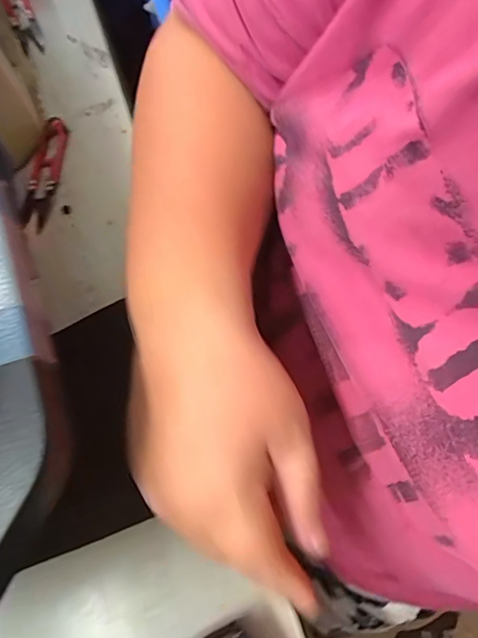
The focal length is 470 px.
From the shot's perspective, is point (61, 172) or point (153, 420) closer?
point (153, 420)

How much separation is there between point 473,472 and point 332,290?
0.102 metres

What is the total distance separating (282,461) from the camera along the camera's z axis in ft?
0.647

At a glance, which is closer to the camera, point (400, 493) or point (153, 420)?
point (153, 420)

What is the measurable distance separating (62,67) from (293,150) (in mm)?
309

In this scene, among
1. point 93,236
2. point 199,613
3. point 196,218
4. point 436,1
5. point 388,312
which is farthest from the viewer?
point 93,236

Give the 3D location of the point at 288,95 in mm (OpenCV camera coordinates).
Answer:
(26, -114, 241)

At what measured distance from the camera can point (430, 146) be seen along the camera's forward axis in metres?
0.186

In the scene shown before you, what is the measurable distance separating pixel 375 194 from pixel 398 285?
1.65 inches

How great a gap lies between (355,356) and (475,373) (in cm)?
5.7

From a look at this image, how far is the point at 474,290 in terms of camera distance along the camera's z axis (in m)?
0.184

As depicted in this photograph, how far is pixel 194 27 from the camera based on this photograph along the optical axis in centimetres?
27.2

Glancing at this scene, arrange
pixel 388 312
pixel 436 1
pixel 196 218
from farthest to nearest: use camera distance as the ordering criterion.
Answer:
pixel 196 218
pixel 388 312
pixel 436 1

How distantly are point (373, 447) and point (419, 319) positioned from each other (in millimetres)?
75

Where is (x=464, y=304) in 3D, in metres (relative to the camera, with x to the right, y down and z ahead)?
(0.093, -0.006, 0.187)

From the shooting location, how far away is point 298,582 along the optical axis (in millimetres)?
198

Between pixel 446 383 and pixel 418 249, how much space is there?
59 millimetres

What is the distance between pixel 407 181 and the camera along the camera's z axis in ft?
0.638

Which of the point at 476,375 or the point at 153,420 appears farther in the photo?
the point at 153,420

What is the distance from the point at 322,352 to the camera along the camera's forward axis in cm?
26.0

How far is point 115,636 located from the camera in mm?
301

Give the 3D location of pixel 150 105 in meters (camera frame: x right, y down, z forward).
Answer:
(-0.049, -0.122, 0.278)

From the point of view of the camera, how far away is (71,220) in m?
0.397
